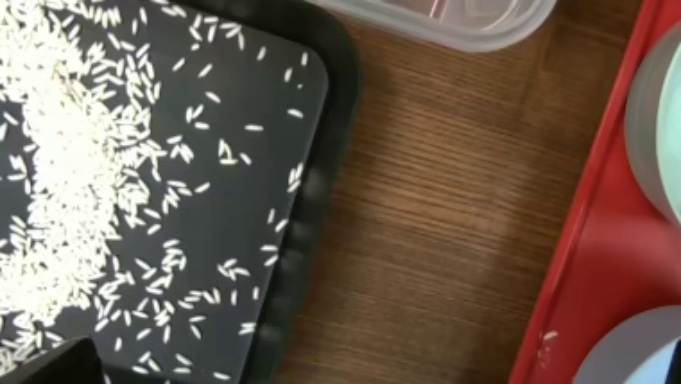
The camera is separated from the spot at pixel 465,119 by 9 in.
The spot at pixel 465,119 lies at a distance from the spot at pixel 206,305 of about 5 in.
The distance from the camera to the spot at pixel 67,54 is 9 in.
